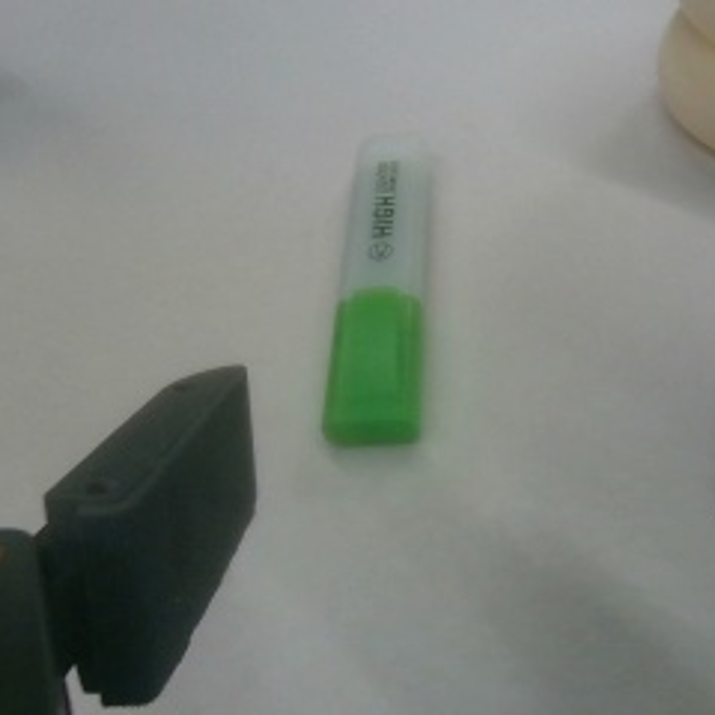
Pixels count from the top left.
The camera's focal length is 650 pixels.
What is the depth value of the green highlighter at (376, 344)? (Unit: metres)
0.172 meters

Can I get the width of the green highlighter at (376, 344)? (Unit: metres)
0.023 meters

